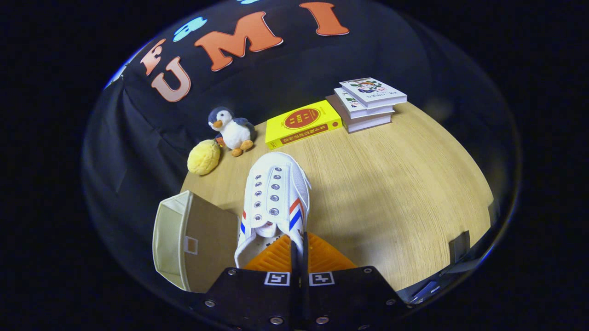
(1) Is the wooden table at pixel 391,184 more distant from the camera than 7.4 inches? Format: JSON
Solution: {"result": true}
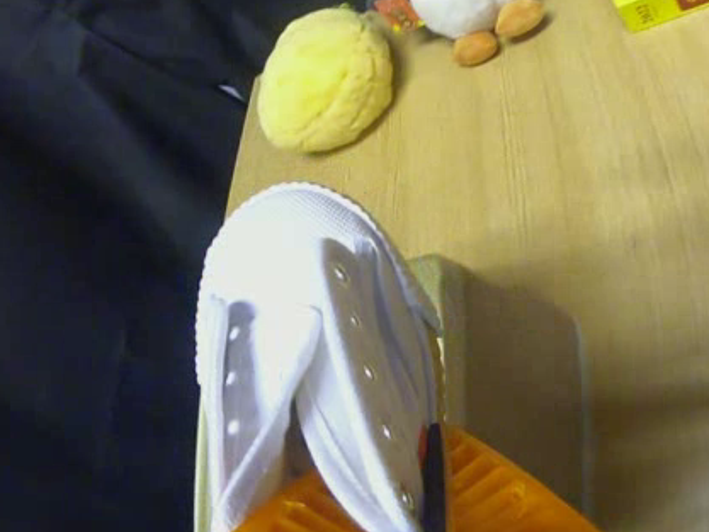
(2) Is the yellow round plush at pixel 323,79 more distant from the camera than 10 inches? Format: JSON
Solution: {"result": true}
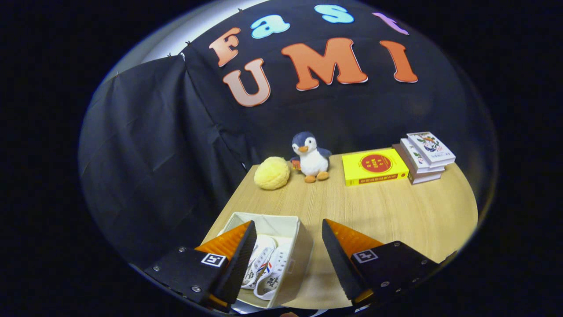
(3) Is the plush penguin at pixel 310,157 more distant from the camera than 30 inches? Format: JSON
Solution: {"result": false}
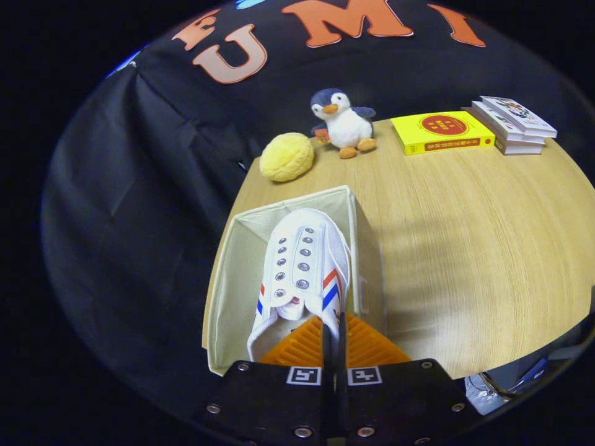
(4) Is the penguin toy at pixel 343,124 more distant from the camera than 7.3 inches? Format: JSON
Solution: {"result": true}
